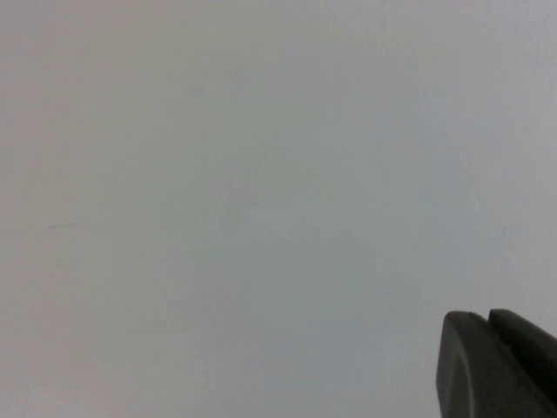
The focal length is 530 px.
What's the camera depth reading for the surface at (375, 70)?
It's about 33.6cm away.
Work out how far the surface at (40, 66) is from the surface at (375, 70).
I get 20.9cm.
I'm checking: the surface at (372, 88) further than 71cm from the camera? (Y/N)
N.
The surface at (32, 54) to the surface at (372, 88), how far?
About 21.3cm, straight-line.
How far is the surface at (172, 26) from where the picture was taken?
Roughly 33.1cm from the viewpoint.
What's the range from the camera to the surface at (40, 66)?
Roughly 33.2cm from the viewpoint.
Give the depth of the surface at (95, 57) relative to the camera.
It's roughly 33.2cm from the lens.
